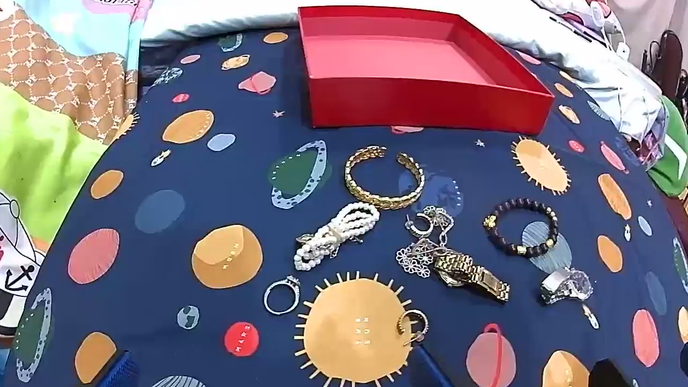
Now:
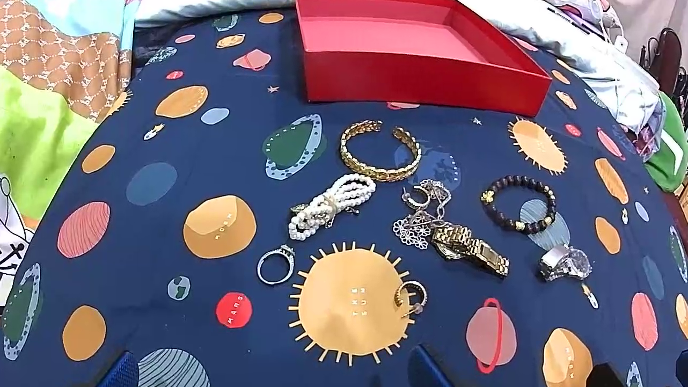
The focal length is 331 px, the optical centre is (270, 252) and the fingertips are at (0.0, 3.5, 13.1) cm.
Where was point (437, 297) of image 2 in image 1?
[439, 325]
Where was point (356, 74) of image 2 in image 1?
[360, 99]
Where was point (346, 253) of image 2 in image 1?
[350, 283]
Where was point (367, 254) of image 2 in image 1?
[371, 284]
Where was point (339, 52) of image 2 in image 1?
[344, 78]
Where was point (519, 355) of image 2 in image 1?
[518, 379]
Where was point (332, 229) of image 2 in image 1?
[336, 259]
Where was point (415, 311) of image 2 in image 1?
[416, 338]
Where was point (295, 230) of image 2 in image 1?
[300, 261]
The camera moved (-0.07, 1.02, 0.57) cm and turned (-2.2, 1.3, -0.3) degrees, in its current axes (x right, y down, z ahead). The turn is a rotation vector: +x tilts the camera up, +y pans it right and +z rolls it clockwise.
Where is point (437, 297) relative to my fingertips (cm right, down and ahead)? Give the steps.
In image 1: (439, 325)
Lens distortion: too large to triangulate
Estimated depth ~ 16.5 cm
Right of the camera ~ 9.3 cm
Down from the camera ~ 2.5 cm
From the fingertips = (right, down, depth) - fingertips = (9.3, 2.5, 16.5) - (0.0, 3.5, 13.1) = (9.3, -1.0, 3.4) cm
Would closing now pinch that exact spot? no
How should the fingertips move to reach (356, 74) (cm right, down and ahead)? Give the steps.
In image 1: (360, 99)
Lens distortion: too large to triangulate
Estimated depth ~ 23.0 cm
Right of the camera ~ 6.9 cm
Down from the camera ~ -14.1 cm
From the fingertips = (right, down, depth) - fingertips = (6.9, -14.1, 23.0) - (0.0, 3.5, 13.1) = (6.9, -17.6, 9.9) cm
Would closing now pinch that exact spot? no
